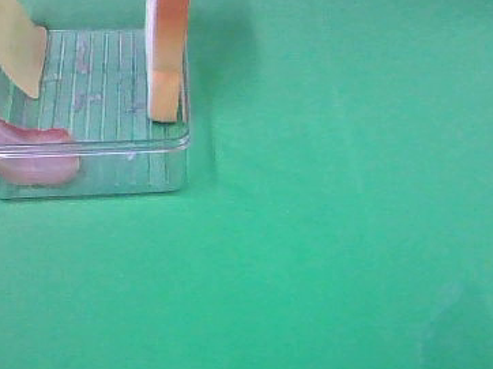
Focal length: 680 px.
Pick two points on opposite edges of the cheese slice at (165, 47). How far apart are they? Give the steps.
True size: about 2.4 cm
Opposite edges: (146, 46), (184, 49)
Size in pixels = sqrt((184 - 146)^2 + (49 - 46)^2) = 38 px
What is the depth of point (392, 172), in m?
0.452
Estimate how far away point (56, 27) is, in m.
0.541
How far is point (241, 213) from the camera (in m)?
0.432
